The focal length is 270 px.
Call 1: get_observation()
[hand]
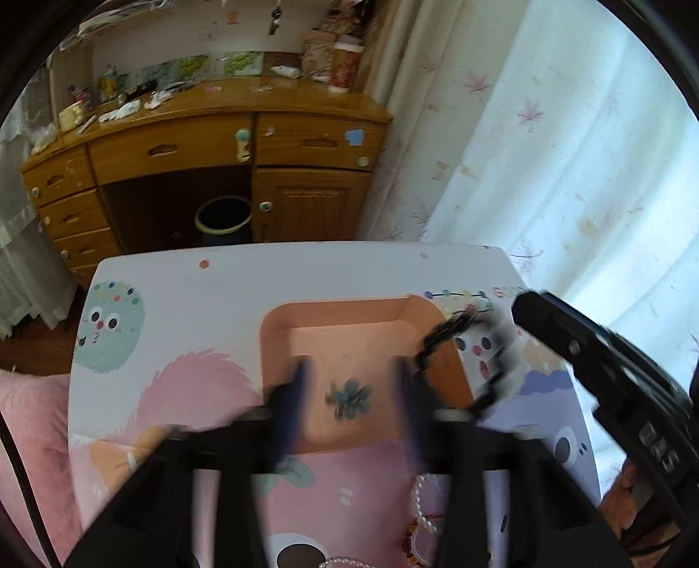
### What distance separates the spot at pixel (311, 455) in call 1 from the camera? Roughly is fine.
Around 8 in.

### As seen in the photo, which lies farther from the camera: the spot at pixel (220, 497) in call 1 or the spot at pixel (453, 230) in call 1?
Looks like the spot at pixel (453, 230) in call 1.

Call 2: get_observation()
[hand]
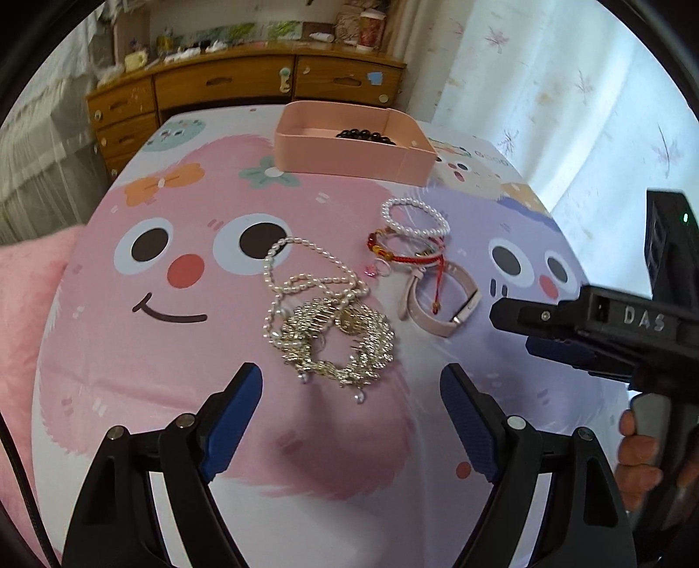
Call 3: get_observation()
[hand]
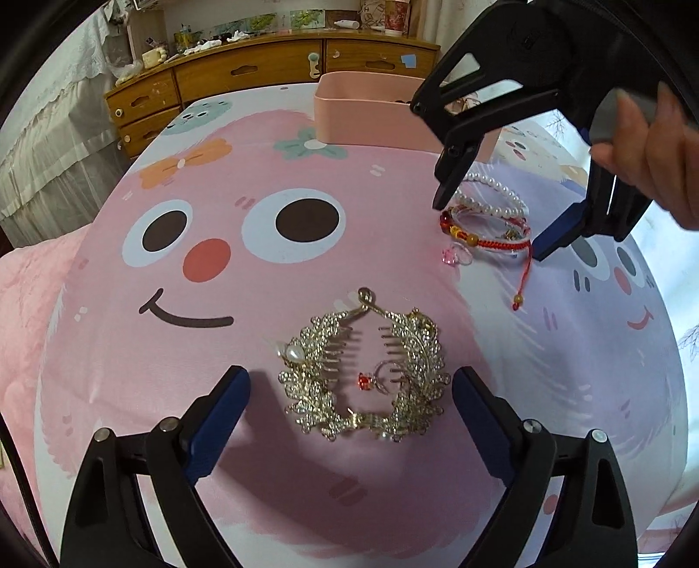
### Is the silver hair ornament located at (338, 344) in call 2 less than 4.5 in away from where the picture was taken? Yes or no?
no

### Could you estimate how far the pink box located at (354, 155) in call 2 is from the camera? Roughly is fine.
Depth: 10 in.

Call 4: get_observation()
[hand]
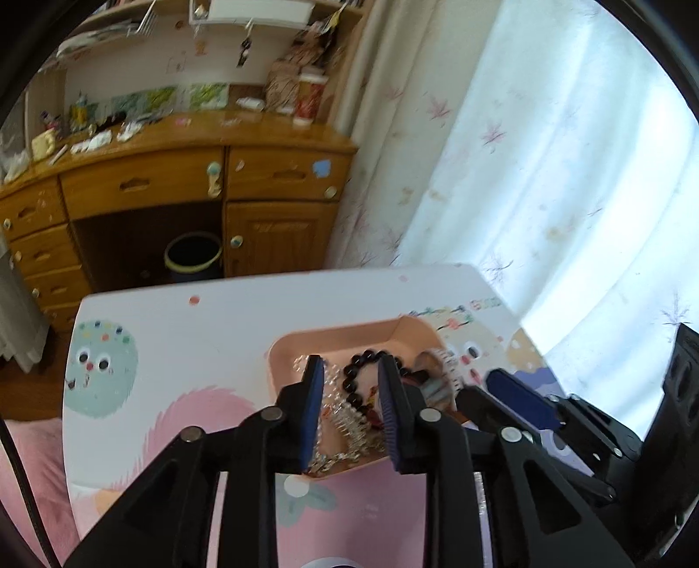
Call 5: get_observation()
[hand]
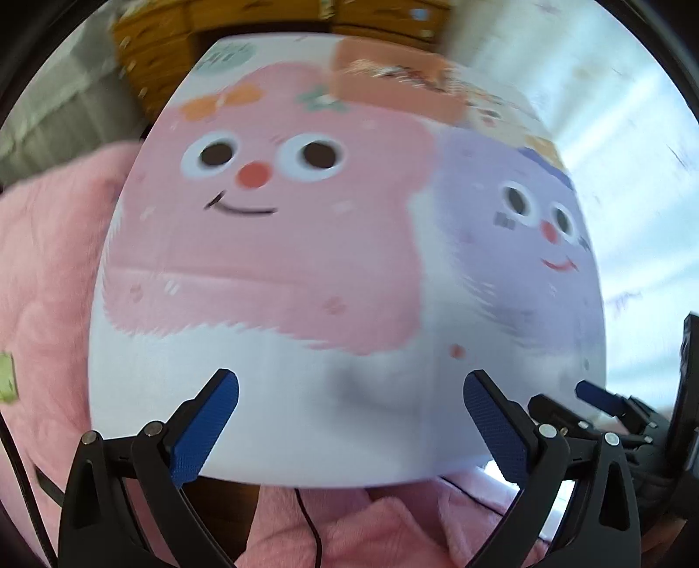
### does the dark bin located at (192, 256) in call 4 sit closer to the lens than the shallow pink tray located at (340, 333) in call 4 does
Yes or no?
no

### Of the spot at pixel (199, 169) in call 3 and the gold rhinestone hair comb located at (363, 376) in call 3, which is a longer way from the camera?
It would be the spot at pixel (199, 169) in call 3.

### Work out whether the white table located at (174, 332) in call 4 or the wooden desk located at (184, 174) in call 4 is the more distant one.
The wooden desk.

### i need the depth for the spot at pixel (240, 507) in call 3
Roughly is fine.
About 3 in.

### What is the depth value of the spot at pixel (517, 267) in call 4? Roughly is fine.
Depth: 16 in.

